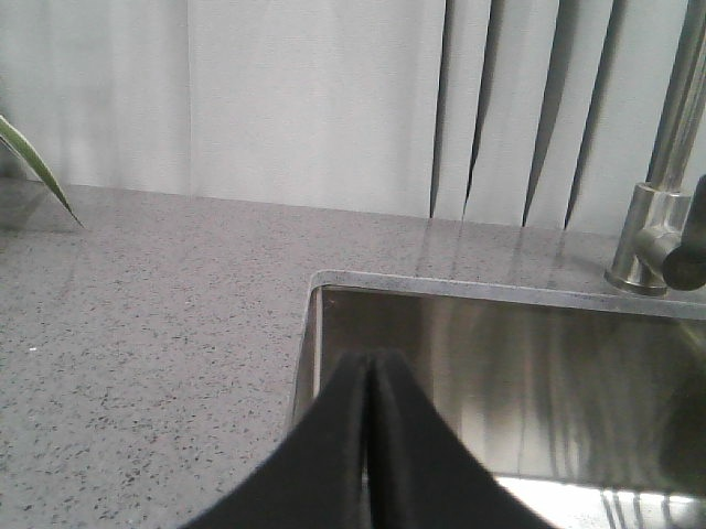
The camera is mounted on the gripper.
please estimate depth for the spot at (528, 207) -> I'd say 618 mm.
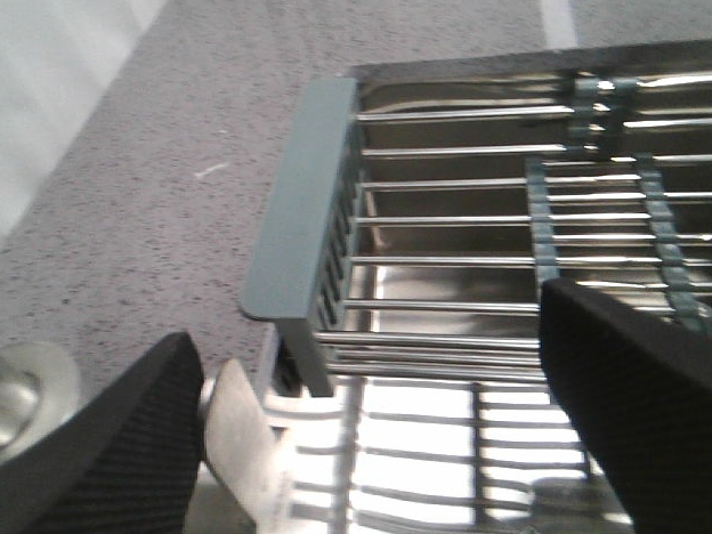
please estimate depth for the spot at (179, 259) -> I'd say 319 mm.
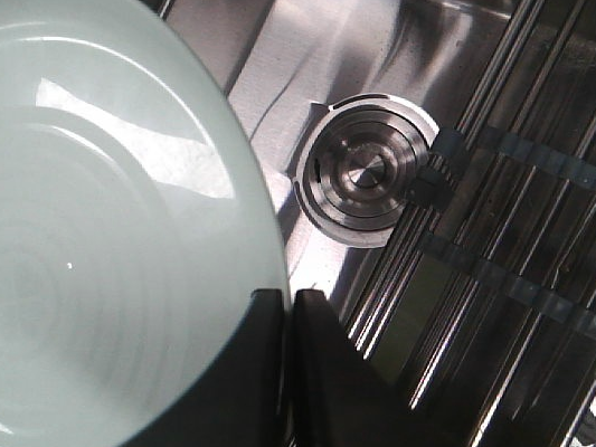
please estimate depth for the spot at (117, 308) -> I'd say 159 mm.
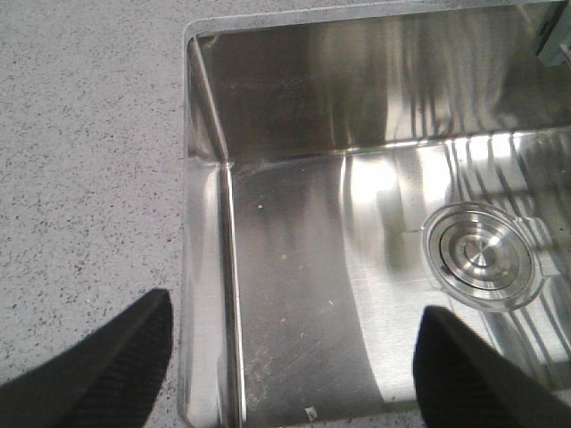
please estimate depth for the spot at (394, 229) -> I'd say 524 mm.
